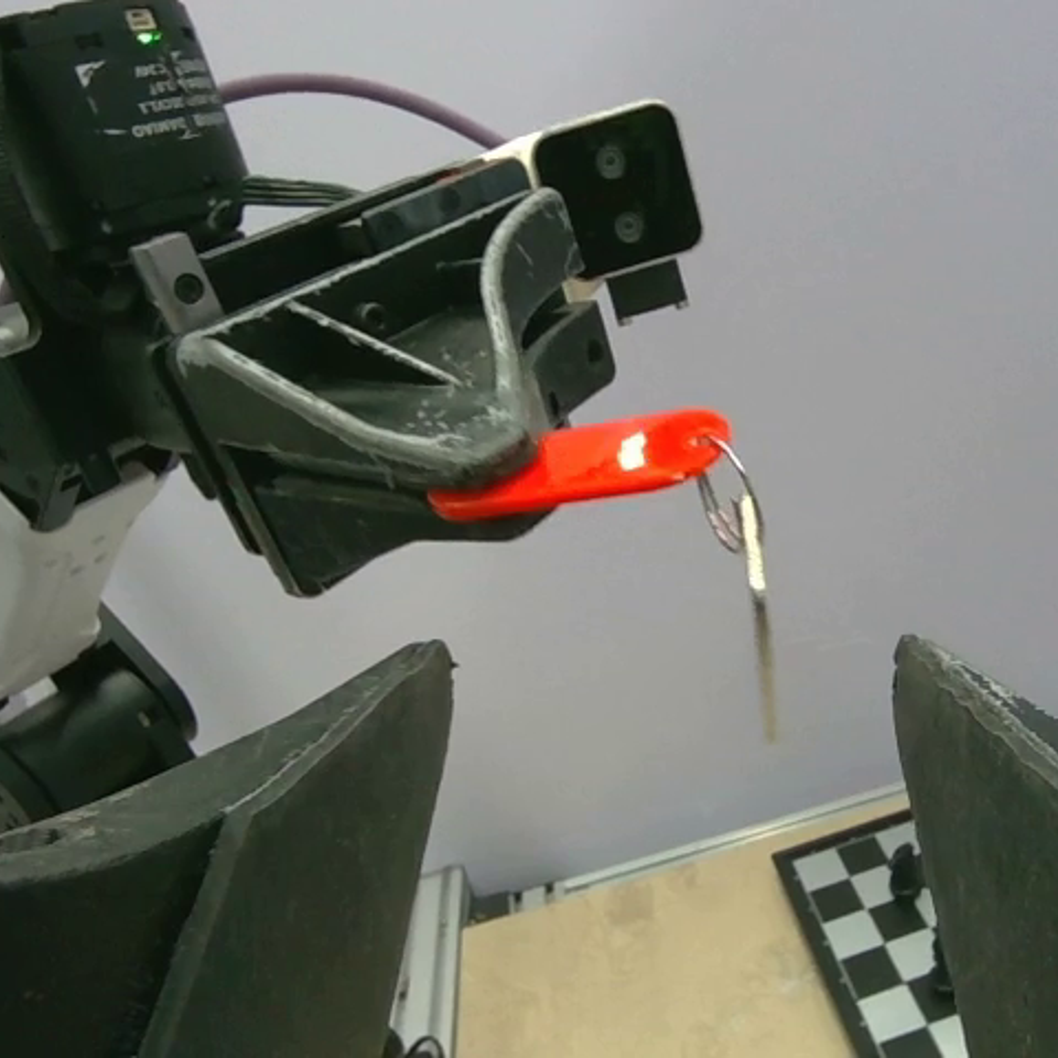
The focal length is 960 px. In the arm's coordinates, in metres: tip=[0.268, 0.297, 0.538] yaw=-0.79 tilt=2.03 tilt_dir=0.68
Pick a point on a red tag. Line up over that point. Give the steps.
Red tag: at (600, 461)
Spot straight below the gripper: (662, 711)
Offset right in the picture: about -0.001 m
Offset up in the picture: about 0.005 m
Picture right, in the arm's axes = (cos(yaw), sin(yaw)) = (cos(-0.79), sin(-0.79)) = (0.704, -0.710)
Picture up, in the arm's axes = (-sin(yaw), cos(yaw)) = (0.710, 0.704)
Move = offset right * picture right + offset up * picture up = -0.001 * (0.704, -0.710) + 0.005 * (0.710, 0.704) = (0.003, 0.004) m
Target = tip + move = (0.268, 0.297) + (0.003, 0.004) = (0.271, 0.301) m
Length of the move = sqrt(0.003^2 + 0.004^2) = 0.005 m
Lined up already (within 0.02 m)? 0.005 < 0.02, so yes
